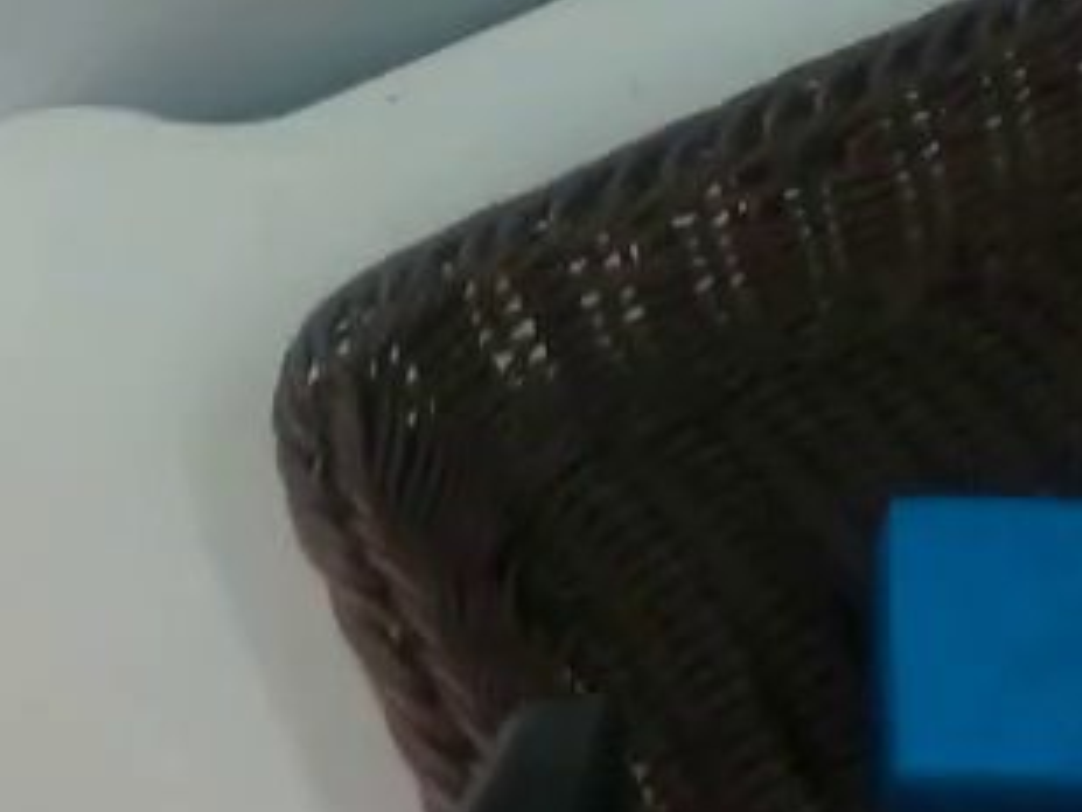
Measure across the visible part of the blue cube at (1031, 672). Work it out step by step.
True span ≈ 5.4 cm
Edges: (1031, 498), (1031, 810)
Apparent span = 810 − 498 = 312 px
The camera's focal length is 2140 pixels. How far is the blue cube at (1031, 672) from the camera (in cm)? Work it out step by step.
Depth = focal length × true span ÷ apparent span = 2140 × 5.4 ÷ 312 = 37.0 cm
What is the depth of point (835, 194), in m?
0.44
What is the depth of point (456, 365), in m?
0.41
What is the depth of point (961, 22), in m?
0.43
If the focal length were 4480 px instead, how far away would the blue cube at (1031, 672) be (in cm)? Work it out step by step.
Depth = focal length × true span ÷ apparent span = 4480 × 5.4 ÷ 312 = 77.5 cm
